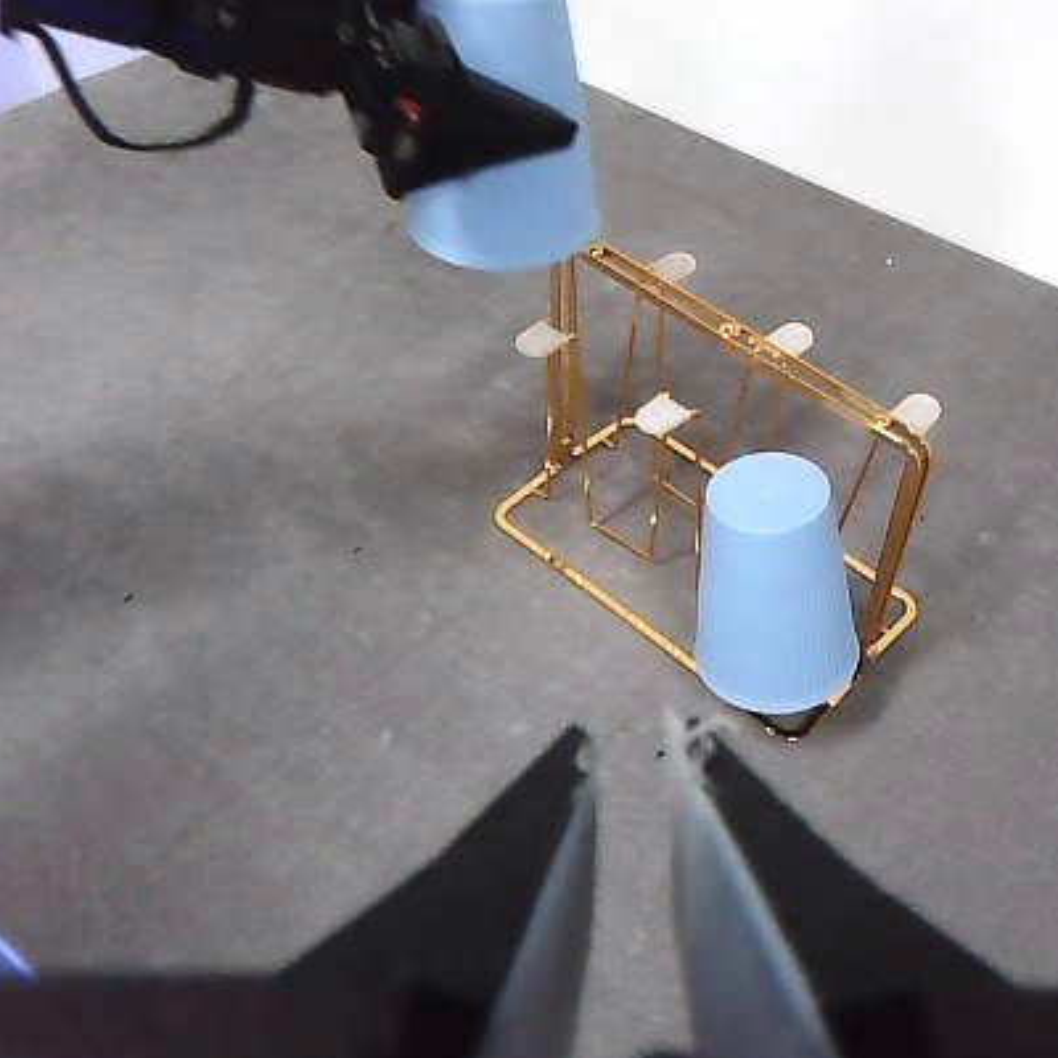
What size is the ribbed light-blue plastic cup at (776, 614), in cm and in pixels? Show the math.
Real size ≈ 12.7 cm
Edge pixels: (776, 453), (776, 712)
Size in the image = 712 − 453 = 259 px
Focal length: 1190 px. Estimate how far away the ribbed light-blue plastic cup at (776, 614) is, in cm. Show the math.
Depth = focal length × real size / size in the image = 1190 × 12.7 / 259 = 58.4 cm
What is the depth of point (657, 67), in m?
0.994
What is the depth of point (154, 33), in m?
0.400
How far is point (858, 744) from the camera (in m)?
0.615
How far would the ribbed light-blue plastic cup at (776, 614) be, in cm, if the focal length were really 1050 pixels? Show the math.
Depth = focal length × real size / size in the image = 1050 × 12.7 / 259 = 51.5 cm
